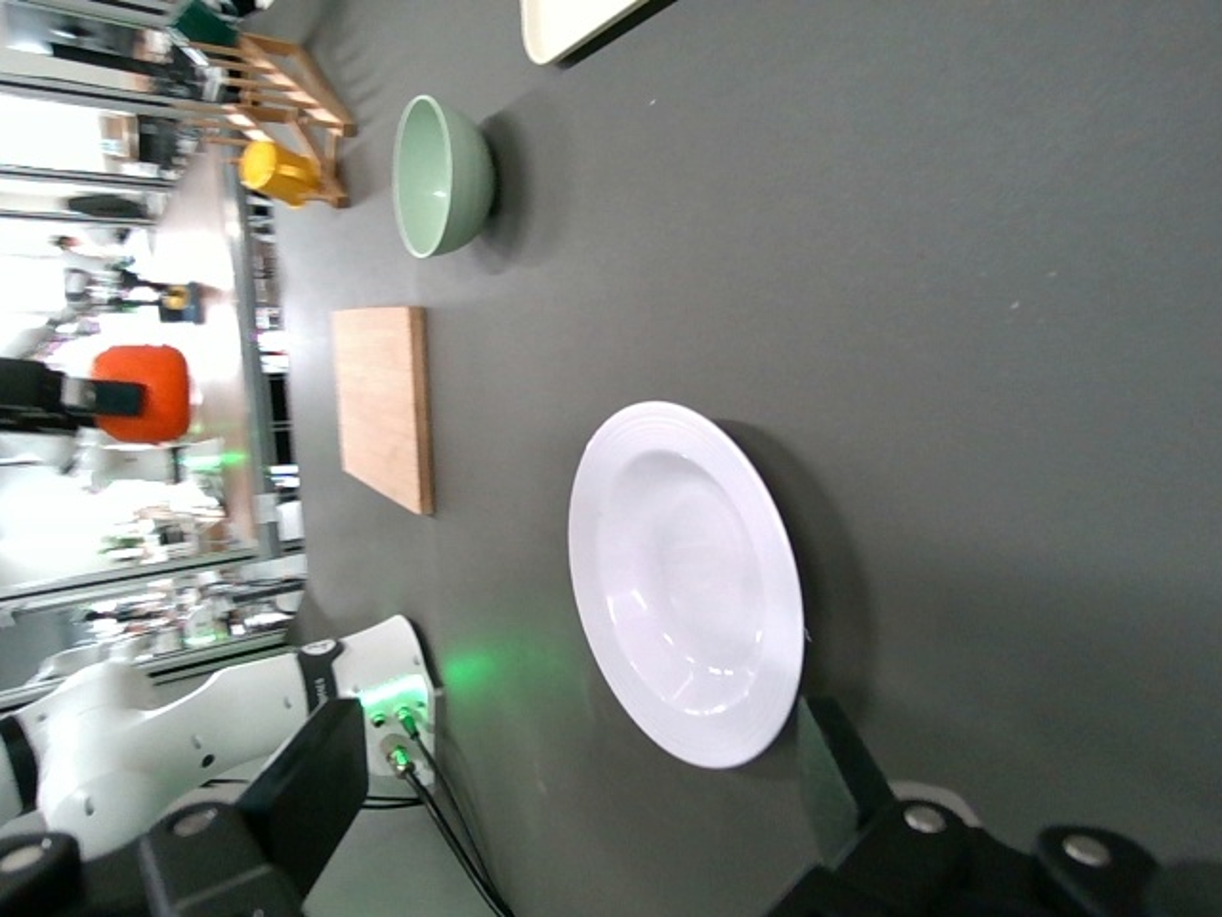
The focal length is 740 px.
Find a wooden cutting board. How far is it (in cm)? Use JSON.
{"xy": [379, 342], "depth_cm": 90.7}
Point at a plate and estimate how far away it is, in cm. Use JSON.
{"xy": [680, 558], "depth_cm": 46.5}
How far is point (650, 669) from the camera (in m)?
0.486
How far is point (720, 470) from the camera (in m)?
0.394
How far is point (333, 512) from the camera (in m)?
1.252
